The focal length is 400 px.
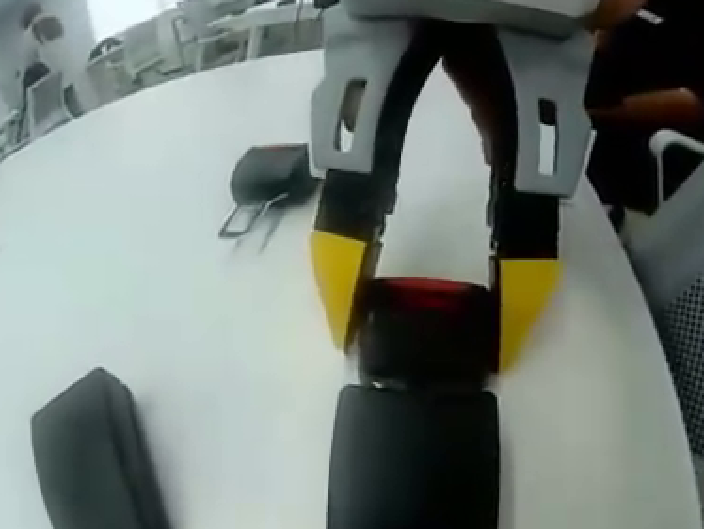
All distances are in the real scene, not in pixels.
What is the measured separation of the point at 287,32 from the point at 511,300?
100.25 inches

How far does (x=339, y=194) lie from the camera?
5.68 inches

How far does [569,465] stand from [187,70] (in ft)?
12.68

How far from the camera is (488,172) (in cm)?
25.9

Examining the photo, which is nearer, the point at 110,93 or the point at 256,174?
the point at 256,174

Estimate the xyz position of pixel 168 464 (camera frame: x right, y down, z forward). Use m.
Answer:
(-0.078, 0.076, 0.136)

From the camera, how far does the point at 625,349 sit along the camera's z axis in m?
0.15

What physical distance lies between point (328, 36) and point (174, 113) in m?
0.41

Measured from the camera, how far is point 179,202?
0.28 meters

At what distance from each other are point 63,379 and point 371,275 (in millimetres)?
180

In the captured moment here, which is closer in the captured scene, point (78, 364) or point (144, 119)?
point (78, 364)

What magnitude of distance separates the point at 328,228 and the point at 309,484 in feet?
0.30

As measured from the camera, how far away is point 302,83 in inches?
17.77

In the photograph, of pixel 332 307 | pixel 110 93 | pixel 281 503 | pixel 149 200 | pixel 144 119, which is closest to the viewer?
pixel 281 503

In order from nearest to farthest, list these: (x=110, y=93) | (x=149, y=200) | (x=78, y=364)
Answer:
(x=78, y=364) → (x=149, y=200) → (x=110, y=93)

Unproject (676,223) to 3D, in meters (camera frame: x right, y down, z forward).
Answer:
(0.177, -0.035, 0.169)

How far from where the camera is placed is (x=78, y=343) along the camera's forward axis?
19.2 centimetres

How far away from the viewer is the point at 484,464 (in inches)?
3.59

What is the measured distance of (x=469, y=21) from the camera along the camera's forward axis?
0.12m

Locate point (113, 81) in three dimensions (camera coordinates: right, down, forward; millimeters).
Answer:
(-2234, -1826, 2984)

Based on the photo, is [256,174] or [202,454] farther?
[256,174]

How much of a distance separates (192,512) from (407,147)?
268 mm

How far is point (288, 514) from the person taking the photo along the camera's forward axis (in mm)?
118
